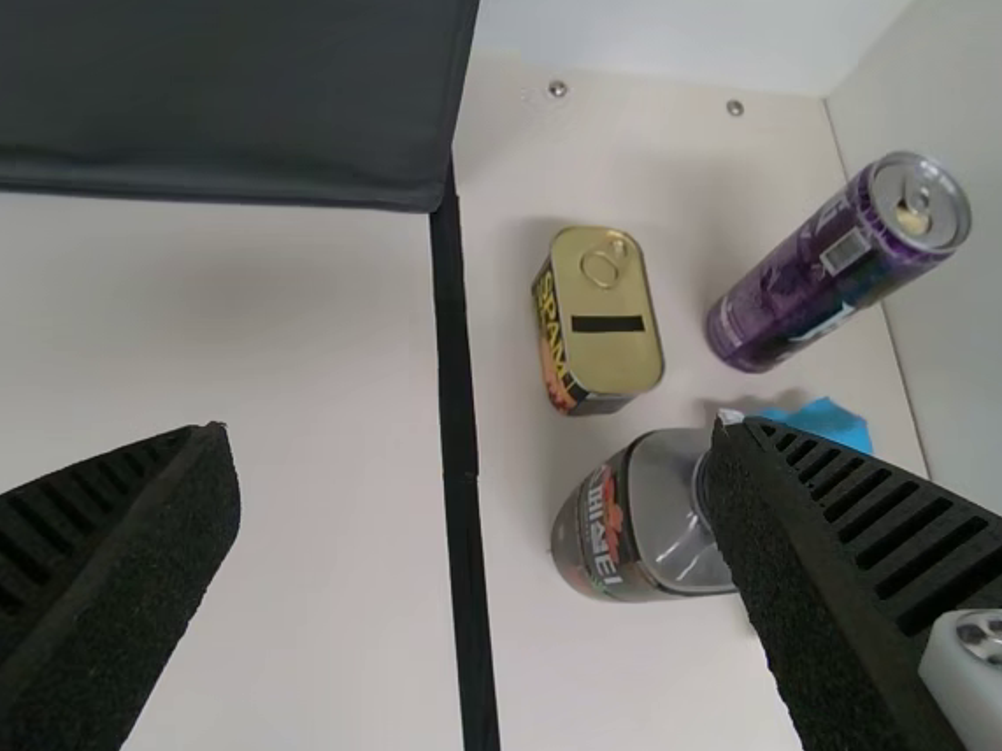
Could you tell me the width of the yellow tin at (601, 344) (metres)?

Approximately 0.064 m.

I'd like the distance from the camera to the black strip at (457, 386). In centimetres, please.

Approximately 39.4 cm.

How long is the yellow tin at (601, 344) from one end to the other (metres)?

Approximately 0.106 m.

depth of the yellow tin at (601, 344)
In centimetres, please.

Approximately 37.2 cm.

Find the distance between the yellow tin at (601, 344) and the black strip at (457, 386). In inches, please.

Approximately 3.4 in.

